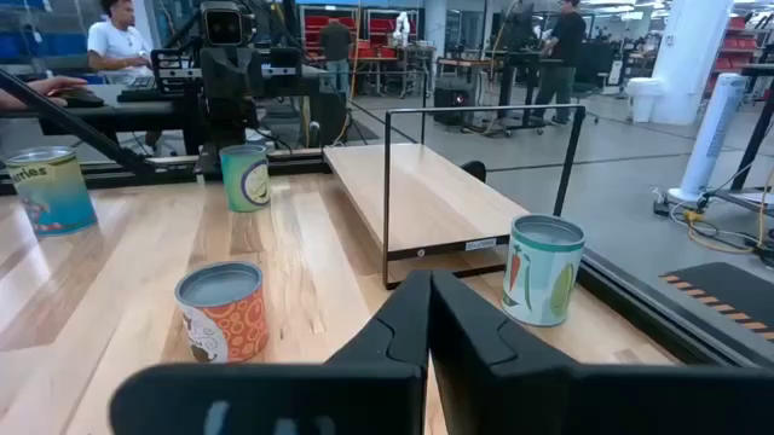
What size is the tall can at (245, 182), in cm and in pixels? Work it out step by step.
Actual span ≈ 9.7 cm
Endpoints: (242, 145), (248, 211)
Apparent span = √((248 - 242)² + (211 - 145)²) = 66 px
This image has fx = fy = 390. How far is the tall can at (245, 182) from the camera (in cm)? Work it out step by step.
Distance = focal length × actual span / apparent span = 390 × 9.7 / 66 = 57.3 cm
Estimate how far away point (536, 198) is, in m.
2.909
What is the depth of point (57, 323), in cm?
34.6
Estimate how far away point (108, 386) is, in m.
0.284
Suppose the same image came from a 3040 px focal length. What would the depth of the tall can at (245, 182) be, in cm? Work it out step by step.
Distance = focal length × actual span / apparent span = 3040 × 9.7 / 66 = 446.8 cm
